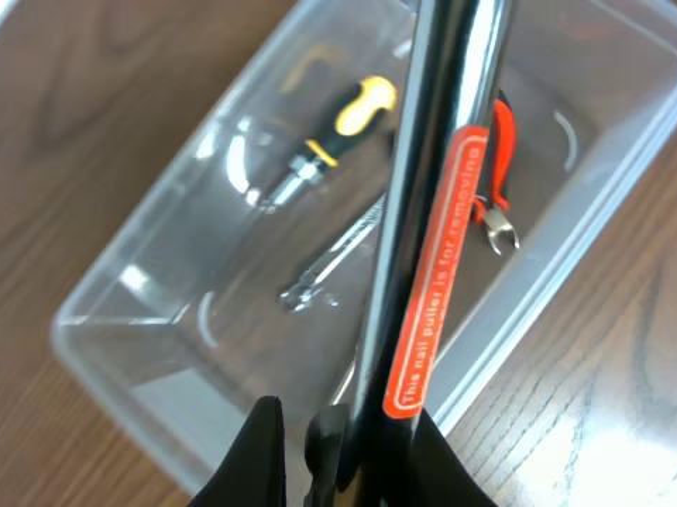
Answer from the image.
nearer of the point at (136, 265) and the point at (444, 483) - The point at (444, 483)
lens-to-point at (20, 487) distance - 13.2 inches
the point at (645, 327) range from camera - 11.1 inches
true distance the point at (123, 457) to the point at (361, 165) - 10.5 inches
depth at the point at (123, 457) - 12.9 inches
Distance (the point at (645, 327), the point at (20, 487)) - 17.5 inches
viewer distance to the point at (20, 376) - 13.7 inches
